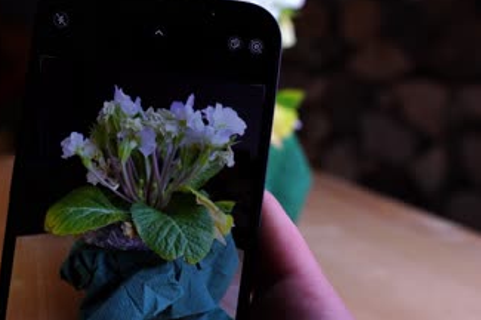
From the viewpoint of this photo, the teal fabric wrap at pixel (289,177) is 98 cm away.
